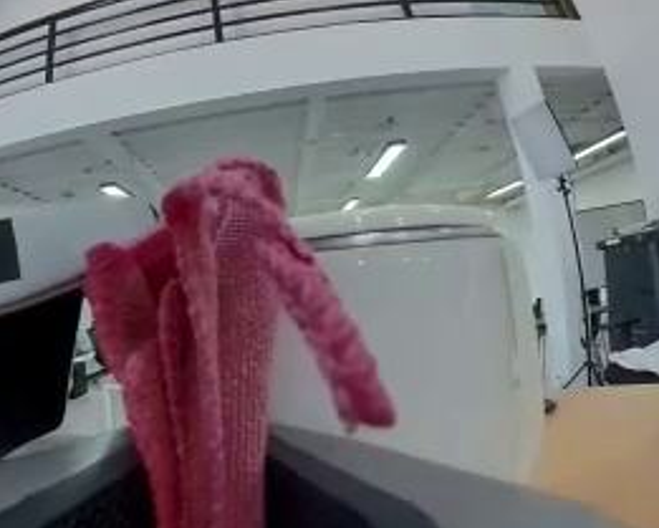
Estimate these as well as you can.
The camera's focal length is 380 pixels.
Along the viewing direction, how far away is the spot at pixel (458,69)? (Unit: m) The depth is 2.69 meters.
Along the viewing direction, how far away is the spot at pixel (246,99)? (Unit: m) The depth is 2.57 meters.
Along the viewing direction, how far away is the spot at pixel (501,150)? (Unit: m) The depth is 5.44 meters.
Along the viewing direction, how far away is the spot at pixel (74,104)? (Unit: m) The depth is 2.33 meters.
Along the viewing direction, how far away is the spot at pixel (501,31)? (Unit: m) The depth is 2.73 meters.
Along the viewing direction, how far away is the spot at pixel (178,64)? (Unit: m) The depth is 2.43 meters.
